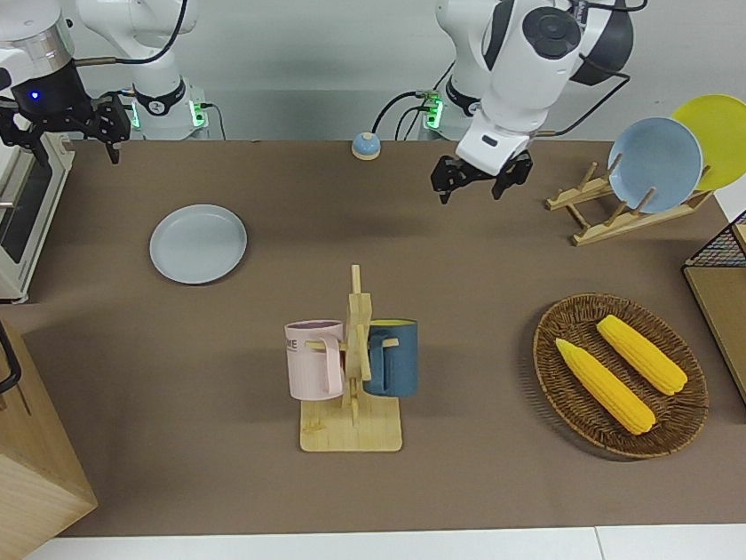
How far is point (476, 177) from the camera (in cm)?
83.7
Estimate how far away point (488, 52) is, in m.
0.711
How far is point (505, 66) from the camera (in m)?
0.657
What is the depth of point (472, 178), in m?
0.838
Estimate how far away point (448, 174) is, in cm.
83.2
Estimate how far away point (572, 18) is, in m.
0.627
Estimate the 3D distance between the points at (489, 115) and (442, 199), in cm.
20.8
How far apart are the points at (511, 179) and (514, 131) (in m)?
0.181
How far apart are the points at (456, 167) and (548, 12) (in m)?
0.260
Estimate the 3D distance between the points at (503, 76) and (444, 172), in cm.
19.1
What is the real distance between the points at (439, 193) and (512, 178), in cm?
12.0
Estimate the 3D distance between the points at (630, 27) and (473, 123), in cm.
21.8
